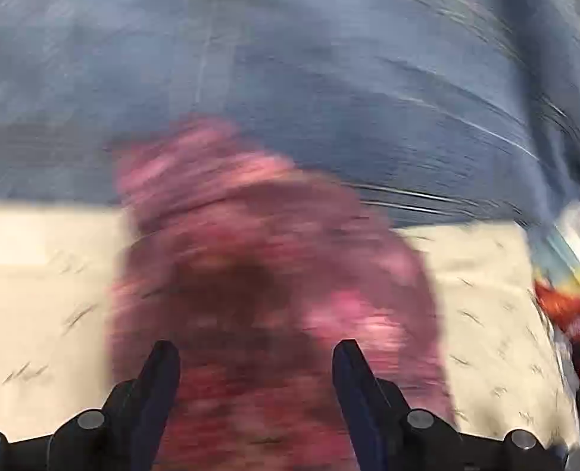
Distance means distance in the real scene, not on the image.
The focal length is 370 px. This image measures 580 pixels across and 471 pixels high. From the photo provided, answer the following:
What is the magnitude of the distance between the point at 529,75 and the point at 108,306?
38.2 centimetres

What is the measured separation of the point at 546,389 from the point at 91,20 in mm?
489

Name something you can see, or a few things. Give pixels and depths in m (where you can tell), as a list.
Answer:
- blue checked sheet (215,13): 0.184 m
- purple floral garment (274,317)

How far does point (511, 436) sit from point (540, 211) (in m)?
0.444

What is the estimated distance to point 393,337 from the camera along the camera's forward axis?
0.668ft

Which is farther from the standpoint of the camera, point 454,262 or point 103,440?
point 454,262

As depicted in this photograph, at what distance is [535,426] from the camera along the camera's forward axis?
0.841 feet

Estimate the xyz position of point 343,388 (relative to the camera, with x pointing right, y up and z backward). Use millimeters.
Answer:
(16, -44, -99)

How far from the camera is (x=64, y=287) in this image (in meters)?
0.187

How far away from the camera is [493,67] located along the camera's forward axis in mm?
256

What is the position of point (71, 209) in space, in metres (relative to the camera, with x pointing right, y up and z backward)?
(-0.145, 0.020, -0.215)

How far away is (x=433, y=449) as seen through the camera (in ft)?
0.212

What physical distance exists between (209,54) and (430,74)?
0.162m

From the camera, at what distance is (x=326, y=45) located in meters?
0.214

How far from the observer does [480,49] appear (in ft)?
0.800

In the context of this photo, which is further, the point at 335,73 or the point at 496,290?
the point at 496,290

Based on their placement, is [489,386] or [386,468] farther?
[489,386]

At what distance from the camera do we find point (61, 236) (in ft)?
0.662
